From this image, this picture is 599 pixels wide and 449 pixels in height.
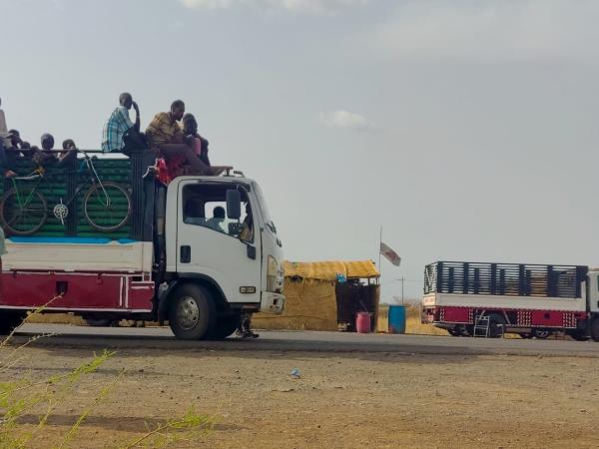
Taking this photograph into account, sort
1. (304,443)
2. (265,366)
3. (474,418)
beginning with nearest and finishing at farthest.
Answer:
(304,443) < (474,418) < (265,366)

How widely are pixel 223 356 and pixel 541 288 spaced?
1887 centimetres

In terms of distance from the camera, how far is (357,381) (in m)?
8.33

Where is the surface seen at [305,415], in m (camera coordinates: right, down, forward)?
(0.05, 1.35, 6.15)

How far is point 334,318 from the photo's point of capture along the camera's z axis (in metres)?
26.2

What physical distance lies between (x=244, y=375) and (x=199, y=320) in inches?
148

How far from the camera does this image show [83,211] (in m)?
12.3

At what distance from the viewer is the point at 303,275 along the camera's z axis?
26.4m

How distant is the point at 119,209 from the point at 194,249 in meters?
1.22

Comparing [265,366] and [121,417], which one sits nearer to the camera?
[121,417]

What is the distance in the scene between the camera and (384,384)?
819 cm

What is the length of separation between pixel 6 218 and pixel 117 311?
2081 mm

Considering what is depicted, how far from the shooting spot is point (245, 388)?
7560 mm

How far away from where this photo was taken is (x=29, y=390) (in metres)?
6.31

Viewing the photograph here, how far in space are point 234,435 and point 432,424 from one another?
1.51 m

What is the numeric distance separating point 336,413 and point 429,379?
2.65 meters

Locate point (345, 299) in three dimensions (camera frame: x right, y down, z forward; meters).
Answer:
(1.48, 2.41, 27.89)

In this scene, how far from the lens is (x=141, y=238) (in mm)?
12211

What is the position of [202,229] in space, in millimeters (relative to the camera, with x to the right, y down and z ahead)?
(-1388, 78, 12330)

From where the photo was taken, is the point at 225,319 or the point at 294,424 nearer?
the point at 294,424

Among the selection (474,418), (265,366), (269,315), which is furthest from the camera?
(269,315)

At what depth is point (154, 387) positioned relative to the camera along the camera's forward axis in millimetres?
7483

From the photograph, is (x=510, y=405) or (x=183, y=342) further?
(x=183, y=342)
